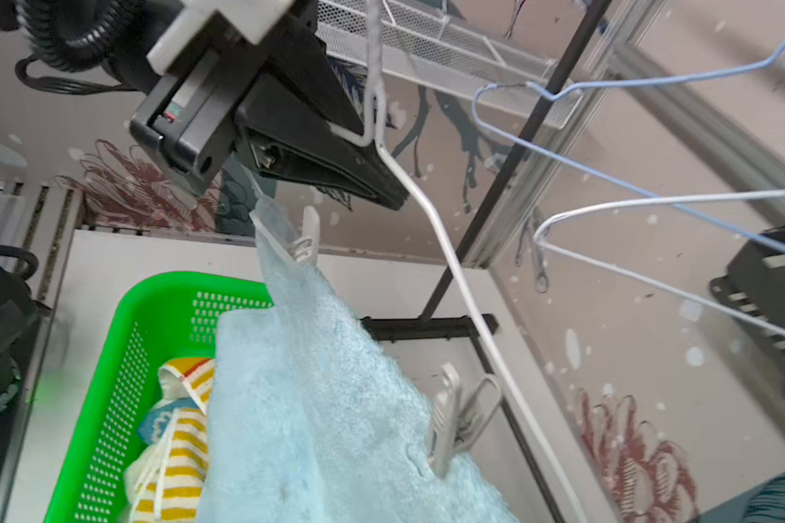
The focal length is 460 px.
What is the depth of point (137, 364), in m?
0.48
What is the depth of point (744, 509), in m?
0.55
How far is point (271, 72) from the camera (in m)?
0.19
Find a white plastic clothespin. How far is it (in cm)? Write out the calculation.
Location: (456, 429)
Edge pixels: (431, 417), (483, 430)
Apparent size = sqrt((483 - 431)^2 + (430 - 417)^2) = 54 px
Actual size ≈ 2.5 cm
Depth = focal length * actual size / apparent size = 460 * 2.5 / 54 = 21.3 cm
